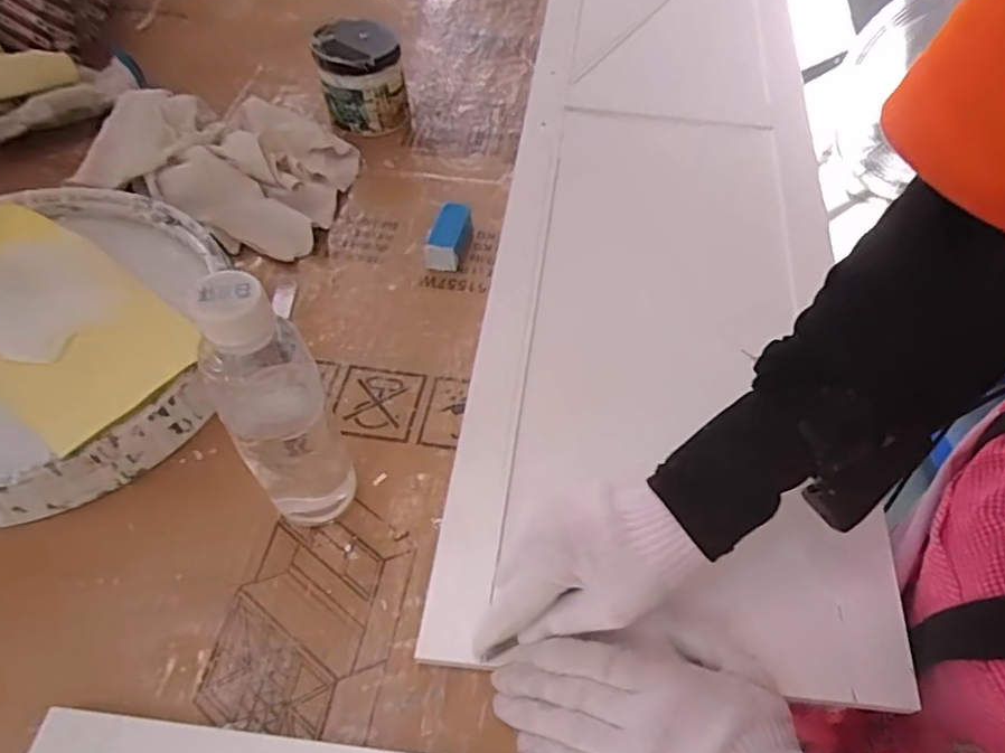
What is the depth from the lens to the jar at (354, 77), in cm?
64.5
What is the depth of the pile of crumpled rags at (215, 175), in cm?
58.9
